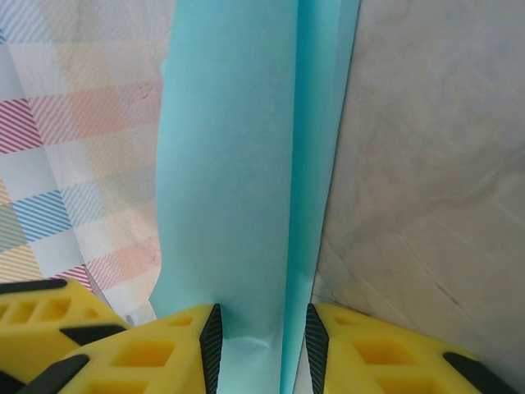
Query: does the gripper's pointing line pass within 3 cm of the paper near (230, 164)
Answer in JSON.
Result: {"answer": false}
